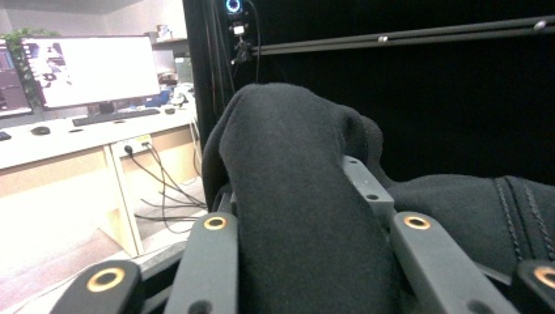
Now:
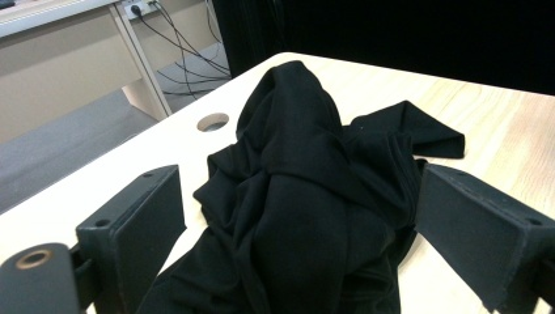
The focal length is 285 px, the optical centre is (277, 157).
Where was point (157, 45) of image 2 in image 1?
[141, 178]
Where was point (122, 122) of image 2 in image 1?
[83, 246]
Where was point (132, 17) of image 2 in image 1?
[123, 155]
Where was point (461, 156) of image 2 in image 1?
out of view
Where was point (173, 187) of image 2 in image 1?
on the gripper
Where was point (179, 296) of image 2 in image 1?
out of view
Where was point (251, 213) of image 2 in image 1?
out of view
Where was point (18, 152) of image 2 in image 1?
out of view
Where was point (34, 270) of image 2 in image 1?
on the gripper
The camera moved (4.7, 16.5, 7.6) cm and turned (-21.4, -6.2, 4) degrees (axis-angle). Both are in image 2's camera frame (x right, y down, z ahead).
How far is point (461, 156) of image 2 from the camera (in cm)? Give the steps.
In image 1: out of view, so can't triangulate
Depth ≈ 28.5 cm
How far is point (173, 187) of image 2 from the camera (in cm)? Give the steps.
In image 1: it moves with the camera, so can't triangulate
Depth ≈ 9.1 cm
